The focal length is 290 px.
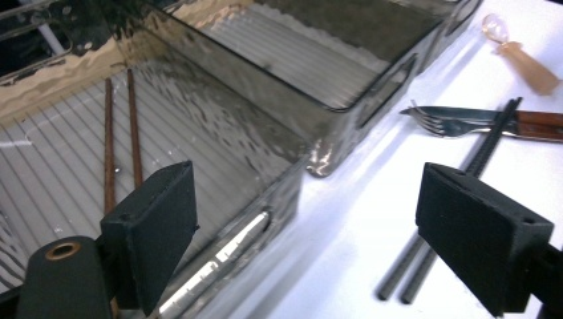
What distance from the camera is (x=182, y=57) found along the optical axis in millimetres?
200

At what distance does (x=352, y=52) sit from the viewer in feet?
1.06

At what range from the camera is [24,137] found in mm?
245

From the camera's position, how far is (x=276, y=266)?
0.19 m

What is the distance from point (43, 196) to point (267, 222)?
0.582 feet

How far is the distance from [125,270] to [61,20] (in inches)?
11.07

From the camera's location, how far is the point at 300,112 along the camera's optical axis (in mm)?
189

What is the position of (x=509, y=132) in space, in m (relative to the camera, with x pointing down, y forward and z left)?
(-0.025, 0.258, -0.206)

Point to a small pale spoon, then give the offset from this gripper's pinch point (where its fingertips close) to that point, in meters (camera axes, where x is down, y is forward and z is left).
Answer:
(525,63), offset (-0.113, 0.199, -0.257)

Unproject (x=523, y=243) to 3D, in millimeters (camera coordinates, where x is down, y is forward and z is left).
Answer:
(18, 62, -52)

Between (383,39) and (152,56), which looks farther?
(383,39)

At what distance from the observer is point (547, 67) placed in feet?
1.05

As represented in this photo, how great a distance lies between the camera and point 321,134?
0.621 ft

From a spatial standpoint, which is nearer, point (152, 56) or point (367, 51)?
point (152, 56)

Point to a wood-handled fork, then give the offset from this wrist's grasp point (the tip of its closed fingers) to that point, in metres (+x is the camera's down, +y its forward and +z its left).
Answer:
[453, 122], offset (-0.041, 0.153, -0.150)

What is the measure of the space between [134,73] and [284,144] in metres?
0.21

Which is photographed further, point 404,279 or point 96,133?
point 96,133

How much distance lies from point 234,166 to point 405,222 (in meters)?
0.14

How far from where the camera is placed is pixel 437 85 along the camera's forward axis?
302 millimetres
